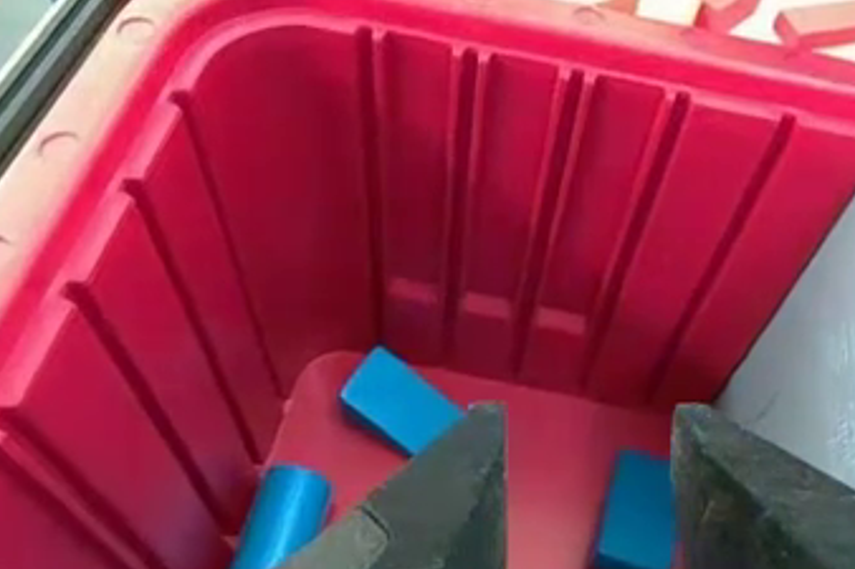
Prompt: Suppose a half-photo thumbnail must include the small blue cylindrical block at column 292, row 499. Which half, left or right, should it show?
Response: Left

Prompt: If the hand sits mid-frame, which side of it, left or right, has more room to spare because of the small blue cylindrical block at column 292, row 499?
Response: Right

